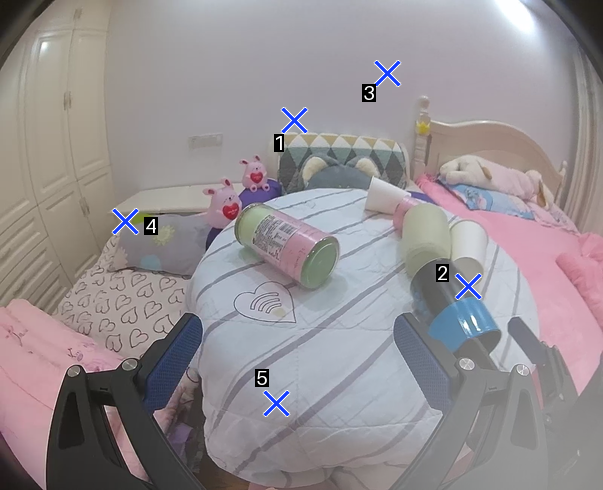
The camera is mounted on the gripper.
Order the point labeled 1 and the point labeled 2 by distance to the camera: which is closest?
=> the point labeled 2
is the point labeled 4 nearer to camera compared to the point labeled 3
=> no
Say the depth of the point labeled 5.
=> 15.7 centimeters
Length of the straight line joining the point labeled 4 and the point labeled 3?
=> 180.9 centimeters
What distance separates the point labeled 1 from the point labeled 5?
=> 131.6 centimeters
